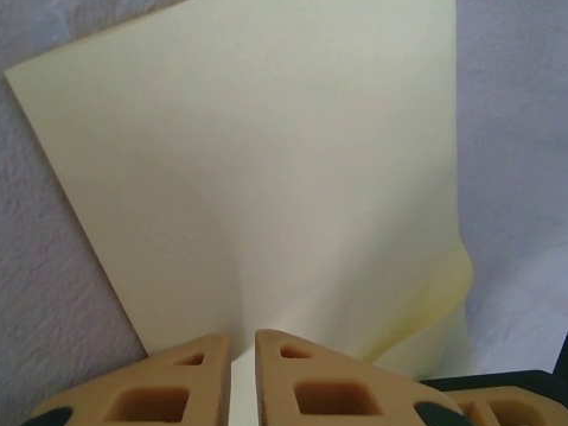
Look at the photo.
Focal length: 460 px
1. Move the end effector until it points at the paper sheet seen at [248, 142] — how far in each direction, sideways and vertical?
0.2 centimeters right and 4.2 centimeters up
2. Along the approach axis only, how far from the fingertips to the paper sheet seen at [248, 142]?
~0.8 centimeters
